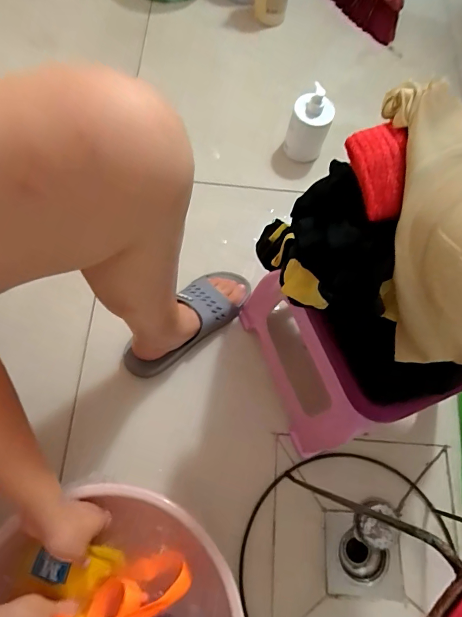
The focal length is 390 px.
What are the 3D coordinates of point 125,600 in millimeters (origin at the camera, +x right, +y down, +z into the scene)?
(-135, 373, 492)

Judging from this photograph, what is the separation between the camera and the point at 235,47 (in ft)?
3.06

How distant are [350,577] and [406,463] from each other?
20.6 centimetres

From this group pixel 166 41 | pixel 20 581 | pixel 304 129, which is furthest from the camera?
pixel 166 41

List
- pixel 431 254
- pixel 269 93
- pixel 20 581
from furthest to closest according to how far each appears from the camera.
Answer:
1. pixel 269 93
2. pixel 20 581
3. pixel 431 254

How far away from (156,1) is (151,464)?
3.551 feet

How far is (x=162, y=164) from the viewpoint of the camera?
279 mm

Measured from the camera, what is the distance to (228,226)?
2.781 ft

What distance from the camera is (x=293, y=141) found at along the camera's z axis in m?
0.83

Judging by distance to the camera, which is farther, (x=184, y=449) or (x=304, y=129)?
(x=304, y=129)

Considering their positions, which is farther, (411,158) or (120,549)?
(120,549)

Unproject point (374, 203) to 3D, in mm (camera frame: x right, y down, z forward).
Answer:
(114, -83, 306)

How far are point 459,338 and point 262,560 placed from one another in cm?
50.1

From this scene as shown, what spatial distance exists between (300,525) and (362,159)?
59.3 cm

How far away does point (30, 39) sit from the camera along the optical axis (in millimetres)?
1214

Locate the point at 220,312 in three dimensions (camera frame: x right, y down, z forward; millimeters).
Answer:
(-19, 7, 679)

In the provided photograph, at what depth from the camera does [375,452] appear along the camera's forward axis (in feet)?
2.25

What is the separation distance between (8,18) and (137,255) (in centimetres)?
135.2

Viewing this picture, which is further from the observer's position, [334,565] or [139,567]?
[334,565]

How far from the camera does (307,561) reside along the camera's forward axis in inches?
24.83

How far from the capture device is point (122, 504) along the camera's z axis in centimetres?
50.2

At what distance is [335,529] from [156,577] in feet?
1.01

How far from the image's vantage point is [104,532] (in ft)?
1.65
